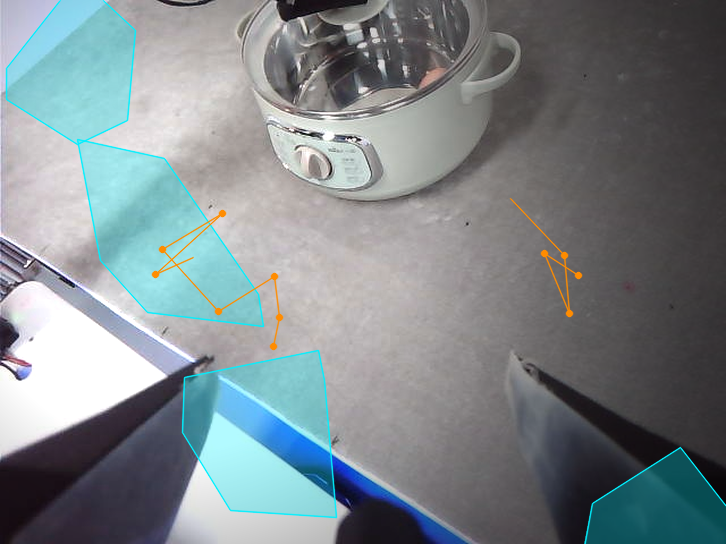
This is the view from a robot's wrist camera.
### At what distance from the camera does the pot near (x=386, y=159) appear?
476 mm.

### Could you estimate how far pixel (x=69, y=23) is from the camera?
841 mm.

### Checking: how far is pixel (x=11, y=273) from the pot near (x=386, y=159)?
463 mm.

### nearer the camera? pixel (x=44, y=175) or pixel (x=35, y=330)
Pixel (x=35, y=330).

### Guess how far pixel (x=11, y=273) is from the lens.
598 mm.

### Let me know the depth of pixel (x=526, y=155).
543 mm.

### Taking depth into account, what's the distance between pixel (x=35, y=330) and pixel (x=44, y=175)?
238 mm.

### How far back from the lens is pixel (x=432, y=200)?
540 mm.

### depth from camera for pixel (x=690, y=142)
510 mm.

